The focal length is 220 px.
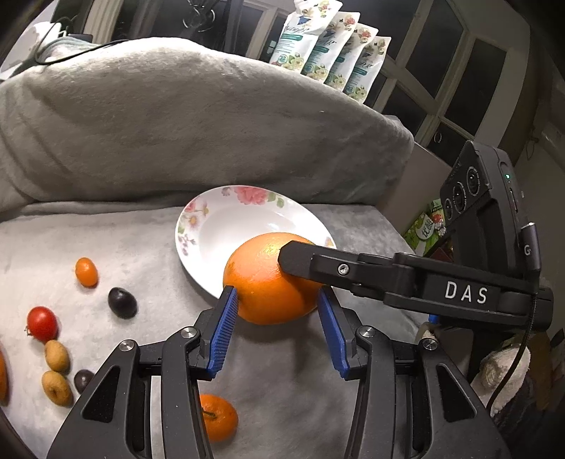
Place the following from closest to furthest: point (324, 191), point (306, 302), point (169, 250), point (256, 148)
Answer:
point (306, 302) < point (169, 250) < point (256, 148) < point (324, 191)

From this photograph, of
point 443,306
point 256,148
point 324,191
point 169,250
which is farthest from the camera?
point 324,191

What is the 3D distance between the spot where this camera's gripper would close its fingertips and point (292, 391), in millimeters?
97

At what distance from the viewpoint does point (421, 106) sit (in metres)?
1.23

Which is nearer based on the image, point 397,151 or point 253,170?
point 253,170

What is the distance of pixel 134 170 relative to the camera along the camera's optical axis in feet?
0.65

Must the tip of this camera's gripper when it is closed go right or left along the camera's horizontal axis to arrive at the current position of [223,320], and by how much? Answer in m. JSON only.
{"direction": "left", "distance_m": 0.025}

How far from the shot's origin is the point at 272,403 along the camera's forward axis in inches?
5.30

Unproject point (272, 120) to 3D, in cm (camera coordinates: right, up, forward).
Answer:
(-0.7, 13.6, 23.4)

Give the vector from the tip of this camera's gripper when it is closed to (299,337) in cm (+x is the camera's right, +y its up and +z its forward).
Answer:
(2.1, -6.2, 6.0)

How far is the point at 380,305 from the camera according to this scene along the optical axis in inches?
9.74

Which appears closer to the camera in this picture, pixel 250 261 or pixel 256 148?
pixel 250 261

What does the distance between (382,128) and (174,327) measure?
411 millimetres

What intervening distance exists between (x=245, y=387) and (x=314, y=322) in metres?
0.10

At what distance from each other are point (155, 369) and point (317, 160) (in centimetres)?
31.9

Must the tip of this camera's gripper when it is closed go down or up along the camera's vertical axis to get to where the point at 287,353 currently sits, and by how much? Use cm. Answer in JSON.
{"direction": "down", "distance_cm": 7.1}

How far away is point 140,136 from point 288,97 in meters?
0.17

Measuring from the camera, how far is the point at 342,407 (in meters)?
0.14

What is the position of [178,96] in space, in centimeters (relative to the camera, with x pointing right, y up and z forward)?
(-9.7, 13.4, 16.4)

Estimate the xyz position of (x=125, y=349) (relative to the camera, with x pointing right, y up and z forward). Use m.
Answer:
(-0.059, -0.045, 0.060)

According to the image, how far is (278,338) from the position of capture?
183mm

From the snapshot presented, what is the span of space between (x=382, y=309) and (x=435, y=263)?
21.6 cm

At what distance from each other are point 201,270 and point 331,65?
0.47 m

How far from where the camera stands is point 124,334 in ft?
0.43

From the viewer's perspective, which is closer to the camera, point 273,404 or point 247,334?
point 273,404

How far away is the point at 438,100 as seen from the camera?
1.22 m

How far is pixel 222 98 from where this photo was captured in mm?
186
